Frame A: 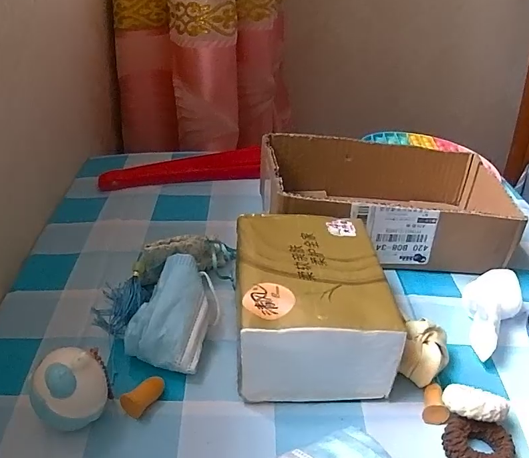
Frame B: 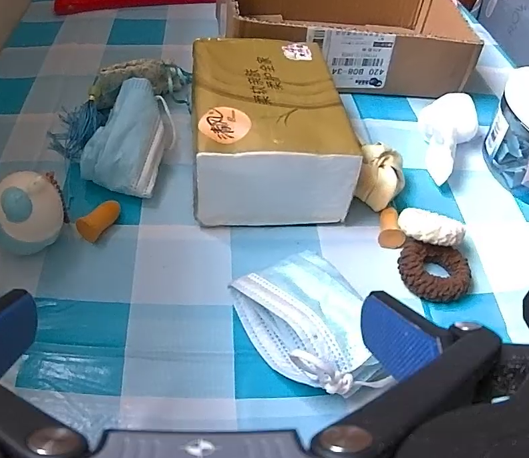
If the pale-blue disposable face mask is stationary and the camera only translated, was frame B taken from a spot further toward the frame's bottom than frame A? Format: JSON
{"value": "yes"}
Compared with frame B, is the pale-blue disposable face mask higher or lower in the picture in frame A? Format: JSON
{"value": "lower"}
